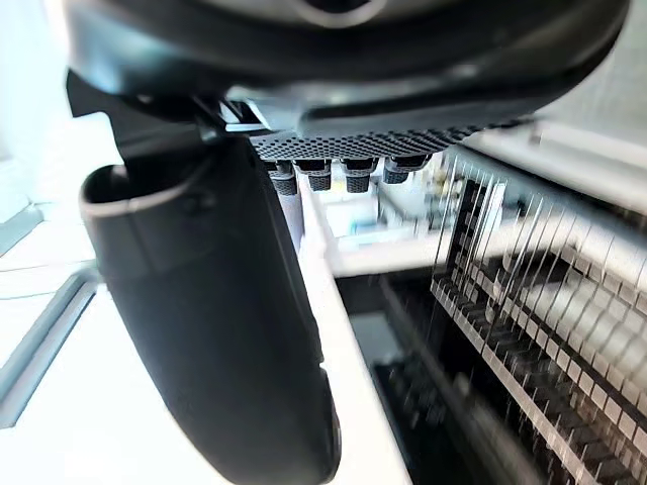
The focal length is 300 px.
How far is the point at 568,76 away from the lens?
0.047 metres

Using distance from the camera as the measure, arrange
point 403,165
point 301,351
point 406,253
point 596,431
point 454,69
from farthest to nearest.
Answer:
point 406,253, point 596,431, point 403,165, point 301,351, point 454,69

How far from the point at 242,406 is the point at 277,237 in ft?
0.121

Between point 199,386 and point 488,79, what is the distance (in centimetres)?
7.5

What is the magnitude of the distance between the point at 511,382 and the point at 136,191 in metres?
0.598

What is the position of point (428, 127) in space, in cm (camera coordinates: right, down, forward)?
(1.9, -2.3, 6.0)

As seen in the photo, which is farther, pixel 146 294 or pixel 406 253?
pixel 406 253

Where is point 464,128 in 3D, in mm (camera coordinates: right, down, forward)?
(27, -24, 63)

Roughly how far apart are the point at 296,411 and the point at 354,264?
676 millimetres

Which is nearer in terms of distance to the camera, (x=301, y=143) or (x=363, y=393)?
(x=301, y=143)

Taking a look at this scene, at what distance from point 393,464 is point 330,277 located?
0.369m

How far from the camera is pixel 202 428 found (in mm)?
69

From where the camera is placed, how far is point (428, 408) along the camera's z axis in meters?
0.450

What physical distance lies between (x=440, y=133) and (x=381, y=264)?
69.8 cm

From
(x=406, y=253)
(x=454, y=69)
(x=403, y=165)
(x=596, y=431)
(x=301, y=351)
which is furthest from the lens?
(x=406, y=253)

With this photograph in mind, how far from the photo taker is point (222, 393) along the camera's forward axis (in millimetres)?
64

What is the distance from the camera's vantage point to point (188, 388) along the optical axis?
64mm

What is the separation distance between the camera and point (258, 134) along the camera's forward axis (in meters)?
0.071

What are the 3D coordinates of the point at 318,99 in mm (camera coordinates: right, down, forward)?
(-2, -23, 48)

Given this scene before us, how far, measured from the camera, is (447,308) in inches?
25.44

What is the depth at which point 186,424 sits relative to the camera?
68mm

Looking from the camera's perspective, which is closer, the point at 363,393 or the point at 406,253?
the point at 363,393

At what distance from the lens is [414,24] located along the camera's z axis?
0.042 meters
